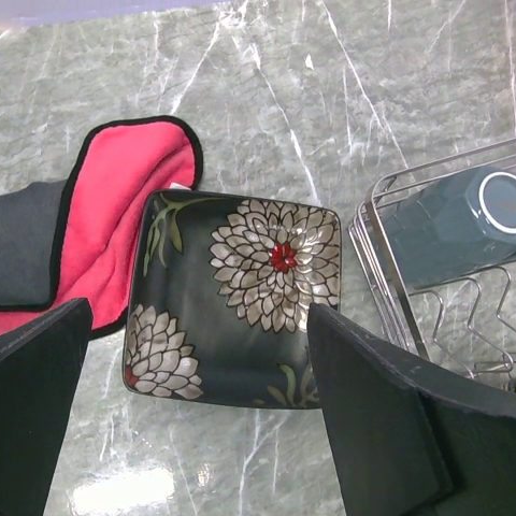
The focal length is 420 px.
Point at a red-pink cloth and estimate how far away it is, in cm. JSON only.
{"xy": [133, 160], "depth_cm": 40.3}
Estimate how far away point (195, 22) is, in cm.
46.7
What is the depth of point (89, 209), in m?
0.40
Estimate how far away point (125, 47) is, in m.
0.46
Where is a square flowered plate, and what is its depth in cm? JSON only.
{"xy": [231, 268], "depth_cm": 41.2}
